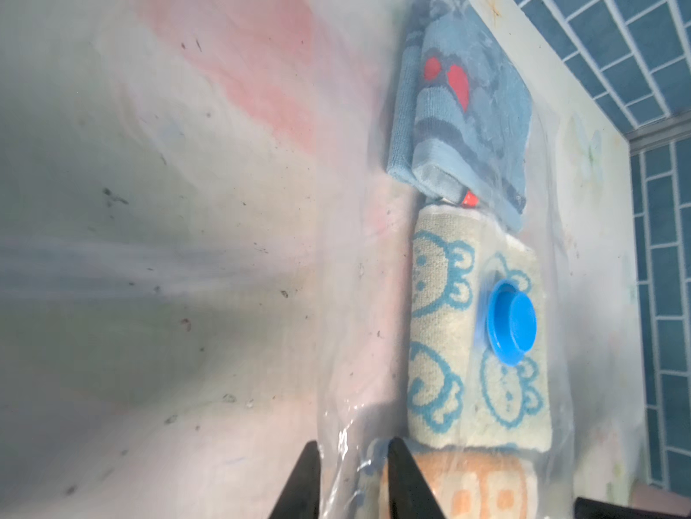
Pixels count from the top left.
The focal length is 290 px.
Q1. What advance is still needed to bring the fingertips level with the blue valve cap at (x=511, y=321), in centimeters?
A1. ~8.6 centimeters

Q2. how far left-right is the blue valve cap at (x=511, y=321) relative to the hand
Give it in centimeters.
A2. right by 9.7 centimeters

